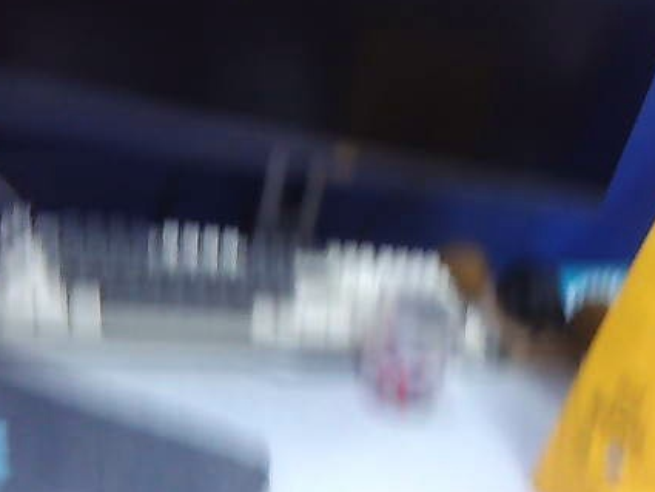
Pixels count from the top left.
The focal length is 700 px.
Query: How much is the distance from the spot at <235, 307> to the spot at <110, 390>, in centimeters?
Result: About 13.2 cm, straight-line.
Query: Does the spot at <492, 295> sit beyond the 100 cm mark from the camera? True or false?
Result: false
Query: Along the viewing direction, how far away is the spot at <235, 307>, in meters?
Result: The spot at <235, 307> sits about 0.622 m away.
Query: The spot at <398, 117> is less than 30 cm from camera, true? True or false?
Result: false
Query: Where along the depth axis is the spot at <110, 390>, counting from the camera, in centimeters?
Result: Depth: 53.4 cm.
